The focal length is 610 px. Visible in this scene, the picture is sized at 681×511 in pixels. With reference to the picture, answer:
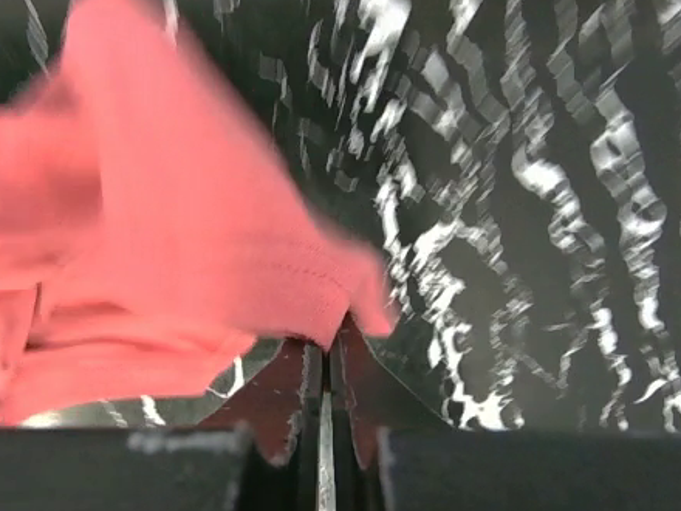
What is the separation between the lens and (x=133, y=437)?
1.38 inches

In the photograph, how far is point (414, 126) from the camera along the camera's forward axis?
14.31 inches

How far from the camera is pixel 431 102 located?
365mm

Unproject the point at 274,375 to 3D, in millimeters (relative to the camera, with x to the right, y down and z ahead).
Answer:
(-11, 20, 102)

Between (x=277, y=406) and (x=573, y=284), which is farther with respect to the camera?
(x=573, y=284)

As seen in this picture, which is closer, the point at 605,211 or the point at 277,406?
the point at 277,406

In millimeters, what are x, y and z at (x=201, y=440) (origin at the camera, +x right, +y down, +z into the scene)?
(-8, 11, 35)

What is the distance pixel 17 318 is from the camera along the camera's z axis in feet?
0.916

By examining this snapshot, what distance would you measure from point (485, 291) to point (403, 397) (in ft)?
0.962

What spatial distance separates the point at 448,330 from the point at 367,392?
286mm

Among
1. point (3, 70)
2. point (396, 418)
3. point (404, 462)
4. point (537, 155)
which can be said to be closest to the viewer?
point (404, 462)

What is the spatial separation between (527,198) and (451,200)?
5.0 centimetres

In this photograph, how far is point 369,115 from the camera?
14.11 inches

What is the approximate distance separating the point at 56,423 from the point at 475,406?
24.5 cm

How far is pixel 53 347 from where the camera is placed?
290 millimetres

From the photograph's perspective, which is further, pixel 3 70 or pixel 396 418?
pixel 3 70

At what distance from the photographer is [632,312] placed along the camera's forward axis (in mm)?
394

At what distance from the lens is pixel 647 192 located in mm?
392

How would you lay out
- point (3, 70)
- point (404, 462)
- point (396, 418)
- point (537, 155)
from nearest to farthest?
point (404, 462)
point (396, 418)
point (3, 70)
point (537, 155)

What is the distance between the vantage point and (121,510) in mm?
32

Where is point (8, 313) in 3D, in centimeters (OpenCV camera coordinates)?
(-15.4, 2.7, 27.8)

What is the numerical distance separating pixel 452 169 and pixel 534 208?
2.31 inches

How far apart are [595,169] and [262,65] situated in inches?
8.55
